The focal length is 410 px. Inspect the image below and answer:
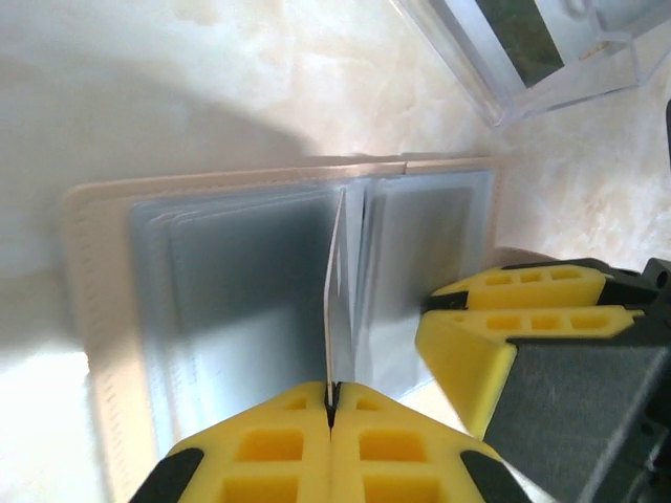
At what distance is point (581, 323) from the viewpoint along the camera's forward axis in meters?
0.121

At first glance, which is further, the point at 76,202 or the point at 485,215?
the point at 485,215

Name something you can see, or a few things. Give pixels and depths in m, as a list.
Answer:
- open tan-edged card holder (100, 314): 0.099 m
- pale marbled worktop (210, 63): 0.097 m

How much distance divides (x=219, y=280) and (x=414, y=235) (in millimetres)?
76

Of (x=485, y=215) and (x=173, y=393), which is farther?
(x=485, y=215)

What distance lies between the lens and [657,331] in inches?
4.20

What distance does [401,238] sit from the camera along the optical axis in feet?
0.495

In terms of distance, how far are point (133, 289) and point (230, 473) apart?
0.061 meters

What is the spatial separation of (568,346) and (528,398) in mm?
20

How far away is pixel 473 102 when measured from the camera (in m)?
0.154

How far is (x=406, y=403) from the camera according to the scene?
0.187 m

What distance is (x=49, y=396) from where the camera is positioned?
0.098 metres

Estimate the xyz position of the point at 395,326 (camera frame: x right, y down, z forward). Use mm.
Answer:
(26, 27, 158)

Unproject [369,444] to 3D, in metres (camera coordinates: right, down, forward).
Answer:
(0.007, 0.032, 0.069)

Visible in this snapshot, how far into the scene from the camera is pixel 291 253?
12.6 cm

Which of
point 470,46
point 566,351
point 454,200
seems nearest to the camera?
point 566,351

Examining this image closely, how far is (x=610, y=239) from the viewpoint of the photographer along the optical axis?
276 millimetres

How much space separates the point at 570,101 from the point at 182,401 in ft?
0.536
